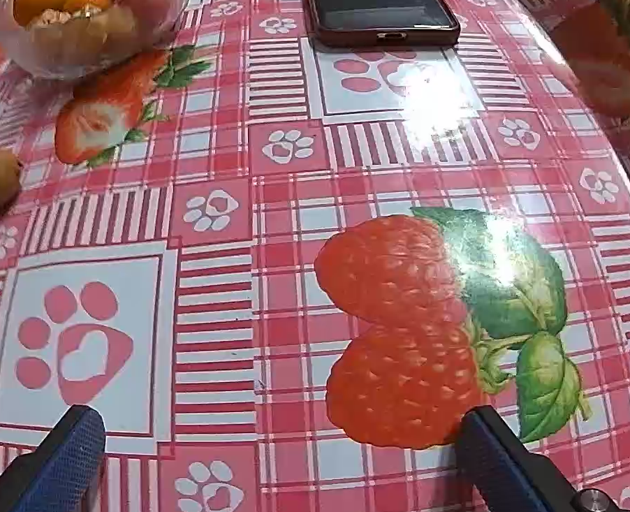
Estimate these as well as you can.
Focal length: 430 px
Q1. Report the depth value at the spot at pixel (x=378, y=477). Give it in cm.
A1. Its depth is about 10.6 cm.

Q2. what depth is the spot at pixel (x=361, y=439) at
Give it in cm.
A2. Roughly 11.2 cm.

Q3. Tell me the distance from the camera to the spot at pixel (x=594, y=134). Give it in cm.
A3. Roughly 16.4 cm from the viewpoint.

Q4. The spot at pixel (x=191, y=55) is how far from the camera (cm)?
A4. Approximately 19.9 cm.

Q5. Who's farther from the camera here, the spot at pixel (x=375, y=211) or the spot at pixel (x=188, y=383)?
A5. That would be the spot at pixel (x=375, y=211).

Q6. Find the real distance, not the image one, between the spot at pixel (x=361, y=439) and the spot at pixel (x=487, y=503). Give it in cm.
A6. About 4.0 cm apart.

